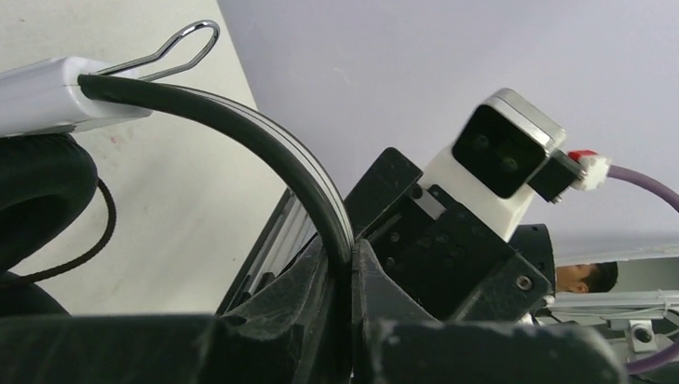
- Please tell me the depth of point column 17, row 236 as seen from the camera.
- Point column 17, row 236 has a depth from the camera of 151 millimeters.
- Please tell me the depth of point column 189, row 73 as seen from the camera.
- Point column 189, row 73 has a depth from the camera of 461 millimeters.
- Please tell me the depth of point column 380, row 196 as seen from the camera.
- Point column 380, row 196 has a depth from the camera of 197 millimeters.
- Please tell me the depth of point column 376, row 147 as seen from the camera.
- Point column 376, row 147 has a depth from the camera of 666 millimeters.
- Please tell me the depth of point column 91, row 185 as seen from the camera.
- Point column 91, row 185 has a depth from the camera of 160 millimeters.
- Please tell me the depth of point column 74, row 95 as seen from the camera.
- Point column 74, row 95 has a depth from the camera of 114 millimeters.
